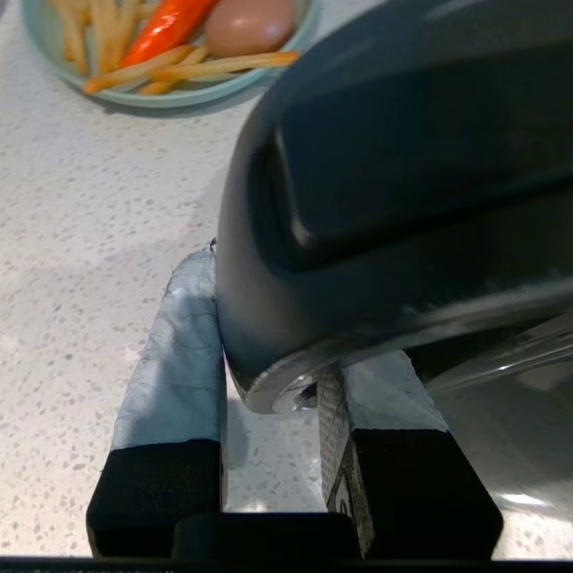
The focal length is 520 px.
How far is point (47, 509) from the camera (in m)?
0.25
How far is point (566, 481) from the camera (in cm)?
22.5
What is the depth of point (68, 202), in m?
0.31
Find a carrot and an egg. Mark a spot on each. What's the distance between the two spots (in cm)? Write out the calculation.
Carrot: at (169, 38), depth ~ 32.3 cm
Egg: at (250, 25), depth ~ 31.3 cm
Offset across the image ~ 5.0 cm
Depth offset = 32.3 - 31.3 = 1.0 cm
Straight-line distance = sqrt(offset across the image**2 + depth offset**2) = sqrt(5.0**2 + 1.0**2) = 5.1 cm
